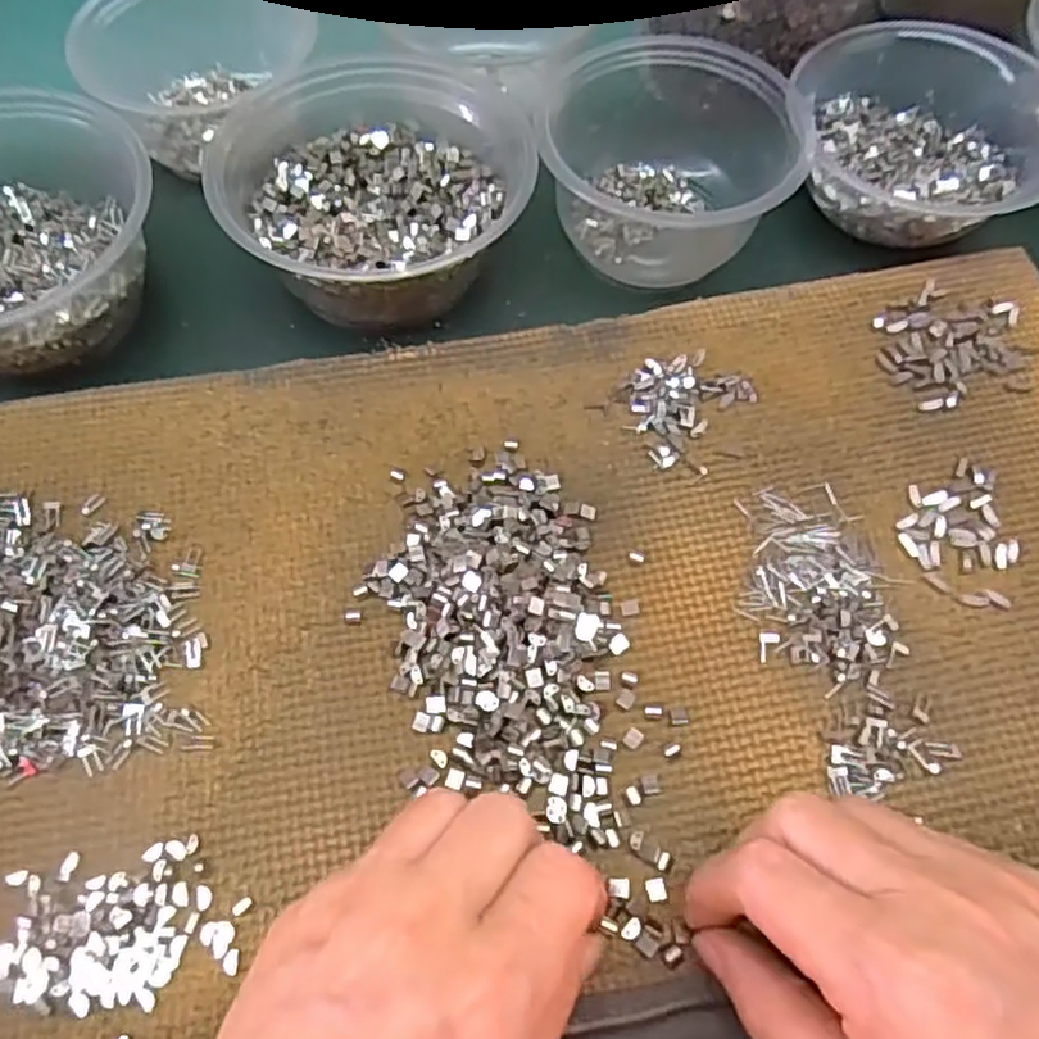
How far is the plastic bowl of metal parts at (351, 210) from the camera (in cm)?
36.7
